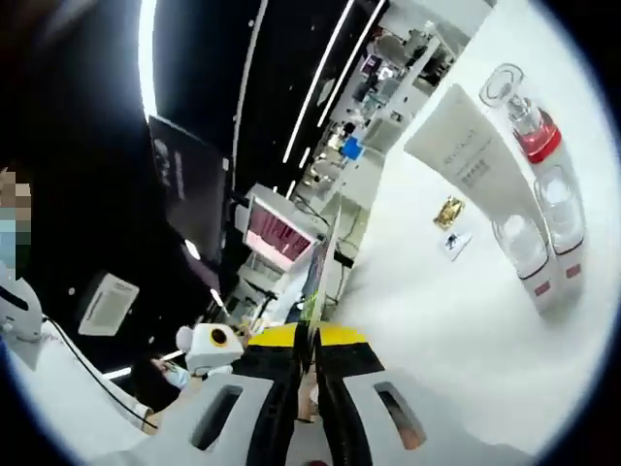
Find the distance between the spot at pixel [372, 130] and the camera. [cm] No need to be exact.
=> 177 centimeters
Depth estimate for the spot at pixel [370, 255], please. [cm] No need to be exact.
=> 58 centimeters
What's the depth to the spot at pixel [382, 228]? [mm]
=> 601 millimeters
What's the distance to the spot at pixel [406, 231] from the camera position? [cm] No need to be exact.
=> 45 centimeters
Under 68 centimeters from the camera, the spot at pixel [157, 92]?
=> nope
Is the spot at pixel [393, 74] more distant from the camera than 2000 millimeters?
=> yep
